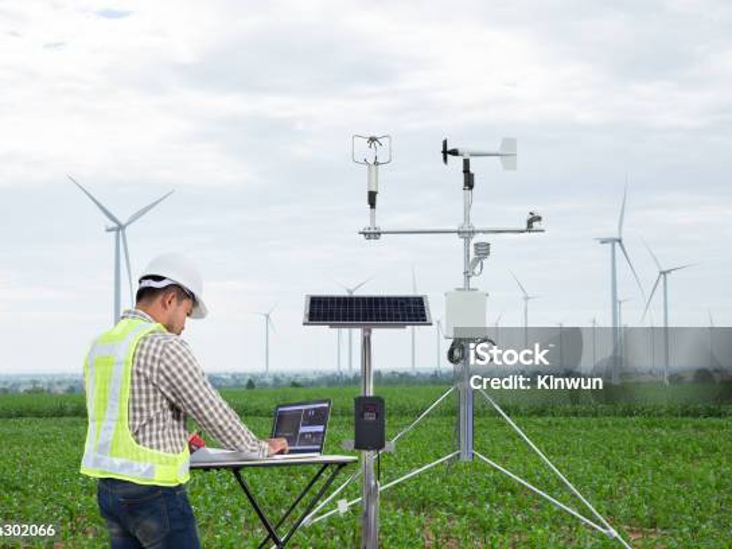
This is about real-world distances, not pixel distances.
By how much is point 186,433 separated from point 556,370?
2027cm

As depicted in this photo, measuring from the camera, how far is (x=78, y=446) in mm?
16518

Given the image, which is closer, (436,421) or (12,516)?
(12,516)

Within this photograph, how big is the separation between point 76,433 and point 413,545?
42.9 feet

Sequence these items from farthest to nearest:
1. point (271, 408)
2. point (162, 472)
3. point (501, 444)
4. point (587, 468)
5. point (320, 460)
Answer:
point (271, 408) > point (501, 444) > point (587, 468) > point (320, 460) > point (162, 472)

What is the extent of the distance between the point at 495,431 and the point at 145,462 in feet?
48.5

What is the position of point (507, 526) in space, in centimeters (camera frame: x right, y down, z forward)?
(120, 214, 848)

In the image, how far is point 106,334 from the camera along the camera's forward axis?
12.9 feet

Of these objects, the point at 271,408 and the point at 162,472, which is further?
the point at 271,408

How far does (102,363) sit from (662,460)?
11.0 m

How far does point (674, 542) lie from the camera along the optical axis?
789cm

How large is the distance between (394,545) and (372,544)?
5.48 ft

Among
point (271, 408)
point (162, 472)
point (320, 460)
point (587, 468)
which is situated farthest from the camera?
point (271, 408)

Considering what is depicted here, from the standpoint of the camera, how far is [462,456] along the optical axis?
8.89 m

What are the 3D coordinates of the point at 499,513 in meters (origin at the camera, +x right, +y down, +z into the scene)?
(1.17, 2.09, 8.75)

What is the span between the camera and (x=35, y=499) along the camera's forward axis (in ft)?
32.6

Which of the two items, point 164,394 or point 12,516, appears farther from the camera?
point 12,516

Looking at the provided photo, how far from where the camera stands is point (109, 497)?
3.80 metres

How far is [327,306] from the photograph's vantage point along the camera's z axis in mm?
6191

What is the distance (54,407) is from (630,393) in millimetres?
15172

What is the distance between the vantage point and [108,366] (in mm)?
3836

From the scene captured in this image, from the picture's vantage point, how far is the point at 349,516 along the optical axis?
28.7 ft

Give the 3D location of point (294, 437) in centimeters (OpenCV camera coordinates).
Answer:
(-40, 90, 552)
